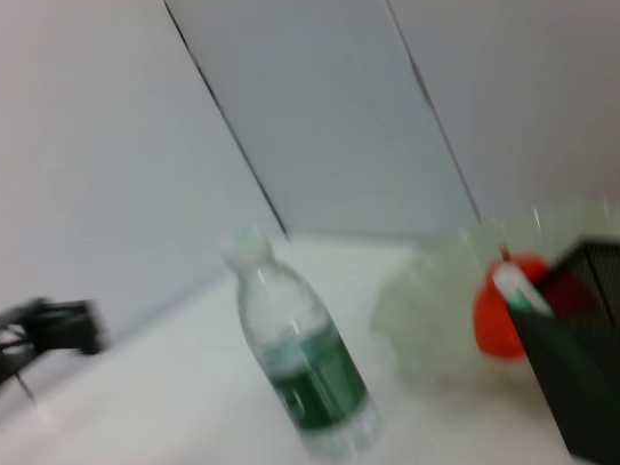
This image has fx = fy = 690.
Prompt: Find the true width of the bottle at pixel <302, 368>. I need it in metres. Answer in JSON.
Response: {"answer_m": 0.058}

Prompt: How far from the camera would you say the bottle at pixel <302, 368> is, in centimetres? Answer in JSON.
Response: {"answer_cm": 46.4}

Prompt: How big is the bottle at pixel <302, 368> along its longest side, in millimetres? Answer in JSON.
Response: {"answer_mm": 173}

